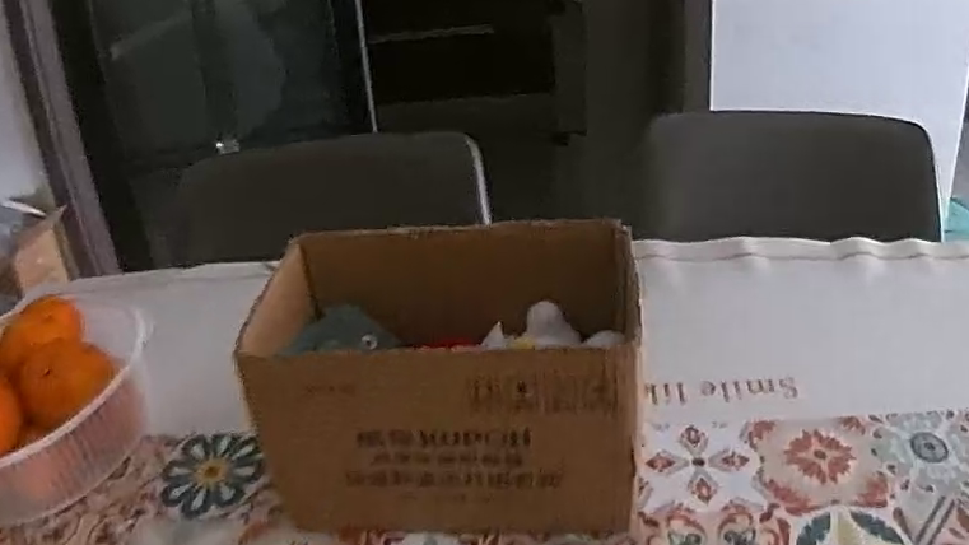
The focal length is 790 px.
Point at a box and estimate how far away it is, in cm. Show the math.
Pixel: (371, 439)
Opposite edges: (240, 376), (638, 376)
Apparent size = 638 - 240 = 398 px
Actual size ≈ 22.7 cm
Distance from the camera = focal length · actual size / apparent size = 790 · 22.7 / 398 = 45.1 cm
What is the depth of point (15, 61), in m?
1.420
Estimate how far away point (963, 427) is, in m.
0.562
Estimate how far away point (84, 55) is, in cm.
152.7
